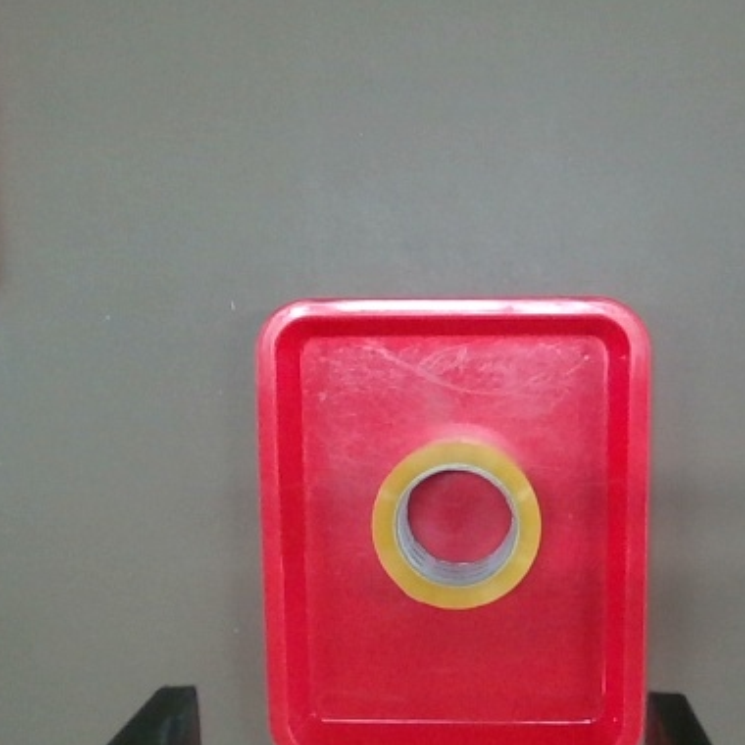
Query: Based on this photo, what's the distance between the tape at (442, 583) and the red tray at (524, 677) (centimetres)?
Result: Going straight from the tape at (442, 583) to the red tray at (524, 677) covers 11.6 cm.
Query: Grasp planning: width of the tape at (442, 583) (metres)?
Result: In reality, the tape at (442, 583) is 0.110 m wide.
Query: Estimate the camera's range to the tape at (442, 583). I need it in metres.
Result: The z-distance from the camera to the tape at (442, 583) is 0.503 m.
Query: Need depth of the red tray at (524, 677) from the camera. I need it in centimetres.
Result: The red tray at (524, 677) lies at roughly 56.2 cm from the camera.
